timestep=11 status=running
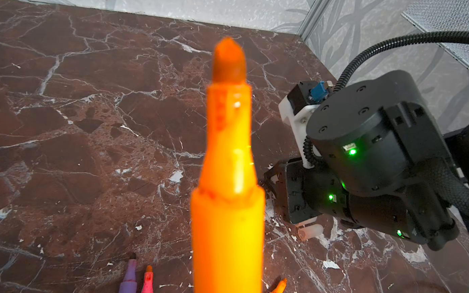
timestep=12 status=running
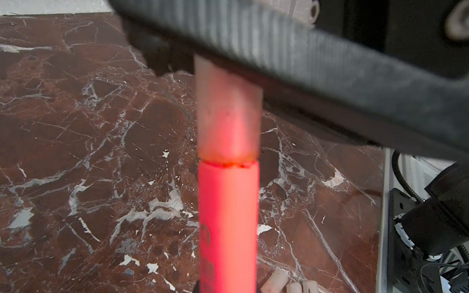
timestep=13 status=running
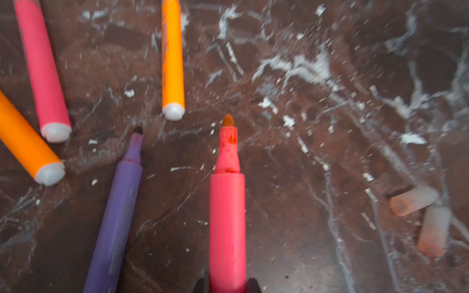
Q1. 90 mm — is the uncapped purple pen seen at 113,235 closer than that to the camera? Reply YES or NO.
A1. NO.

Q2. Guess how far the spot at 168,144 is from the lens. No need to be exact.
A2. 162 mm.

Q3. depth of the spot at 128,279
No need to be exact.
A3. 127 mm.

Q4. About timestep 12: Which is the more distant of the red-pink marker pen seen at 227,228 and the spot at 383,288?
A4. The spot at 383,288.

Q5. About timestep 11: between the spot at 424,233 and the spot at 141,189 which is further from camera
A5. The spot at 141,189.

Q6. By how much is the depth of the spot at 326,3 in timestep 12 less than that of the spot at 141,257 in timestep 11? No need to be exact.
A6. 152 mm.

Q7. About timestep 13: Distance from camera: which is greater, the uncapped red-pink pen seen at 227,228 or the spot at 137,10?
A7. The spot at 137,10.

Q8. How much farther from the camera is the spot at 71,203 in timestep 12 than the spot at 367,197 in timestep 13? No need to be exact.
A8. 32 mm.

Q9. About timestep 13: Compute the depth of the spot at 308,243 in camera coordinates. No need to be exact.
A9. 162 mm.

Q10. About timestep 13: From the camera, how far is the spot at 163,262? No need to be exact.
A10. 134 mm.

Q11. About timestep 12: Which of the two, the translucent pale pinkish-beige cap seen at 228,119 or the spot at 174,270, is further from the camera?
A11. The spot at 174,270.

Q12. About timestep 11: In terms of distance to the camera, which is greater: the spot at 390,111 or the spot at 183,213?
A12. The spot at 183,213.

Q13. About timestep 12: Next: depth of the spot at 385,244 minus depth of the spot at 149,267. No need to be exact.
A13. 127 mm.

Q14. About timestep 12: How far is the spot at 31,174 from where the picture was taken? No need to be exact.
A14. 228 mm.

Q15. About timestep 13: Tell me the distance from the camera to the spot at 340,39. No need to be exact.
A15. 252 mm.

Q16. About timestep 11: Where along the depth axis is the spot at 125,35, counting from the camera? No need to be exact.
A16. 431 mm.

